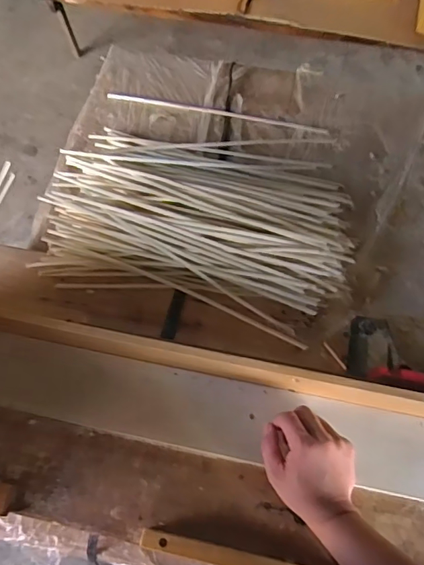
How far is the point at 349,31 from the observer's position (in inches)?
72.45

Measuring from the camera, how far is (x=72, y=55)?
88.85 inches

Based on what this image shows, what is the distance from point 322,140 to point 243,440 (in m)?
0.650

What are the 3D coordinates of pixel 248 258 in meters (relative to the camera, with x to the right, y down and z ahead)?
(0.057, -0.035, 0.763)

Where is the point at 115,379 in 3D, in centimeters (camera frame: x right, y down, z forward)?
(-12.5, 12.6, 60.1)

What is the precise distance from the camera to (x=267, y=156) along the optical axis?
37.62 inches

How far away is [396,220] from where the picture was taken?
2.890 feet

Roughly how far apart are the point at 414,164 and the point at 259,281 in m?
0.434

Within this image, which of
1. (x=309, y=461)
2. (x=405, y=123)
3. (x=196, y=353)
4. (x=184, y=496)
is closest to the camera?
(x=309, y=461)

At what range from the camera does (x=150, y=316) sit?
0.779 meters

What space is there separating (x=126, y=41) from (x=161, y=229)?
1.860 meters

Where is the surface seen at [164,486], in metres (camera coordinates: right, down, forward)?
(-0.058, 0.246, 0.550)

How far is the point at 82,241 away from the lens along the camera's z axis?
32.18 inches

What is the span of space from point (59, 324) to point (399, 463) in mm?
460

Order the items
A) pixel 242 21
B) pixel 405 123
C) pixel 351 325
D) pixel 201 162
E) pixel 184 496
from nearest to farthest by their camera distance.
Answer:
1. pixel 184 496
2. pixel 351 325
3. pixel 201 162
4. pixel 405 123
5. pixel 242 21

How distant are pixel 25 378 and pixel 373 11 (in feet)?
6.022

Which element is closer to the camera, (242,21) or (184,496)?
(184,496)

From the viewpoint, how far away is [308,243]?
0.770m

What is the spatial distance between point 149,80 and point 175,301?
1.813 feet

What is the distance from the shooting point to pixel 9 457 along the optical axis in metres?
0.568

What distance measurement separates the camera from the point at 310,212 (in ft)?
2.723

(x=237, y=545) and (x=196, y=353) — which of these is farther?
(x=196, y=353)

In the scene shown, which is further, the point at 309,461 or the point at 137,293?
the point at 137,293
